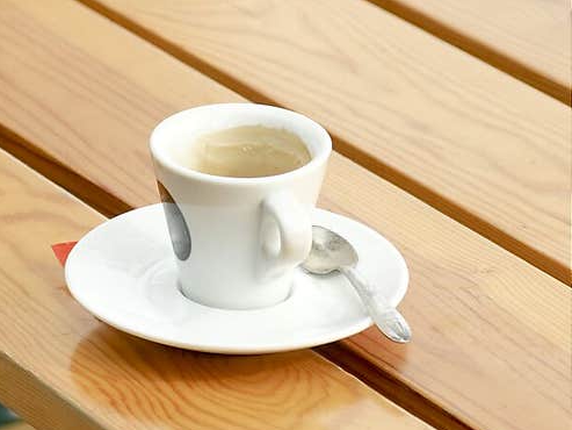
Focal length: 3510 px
Q1. what's the real distance the white coffee cup located at (239, 207) to the white saucer located at (173, 320)
[centimetres]
A1. about 5 centimetres

Q2. How much distance separates the camera from the white saucer (centimetres)?
A2. about 134 centimetres

Q3. Point (107, 22) vs point (250, 233), which is nearer the lens?
A3. point (250, 233)

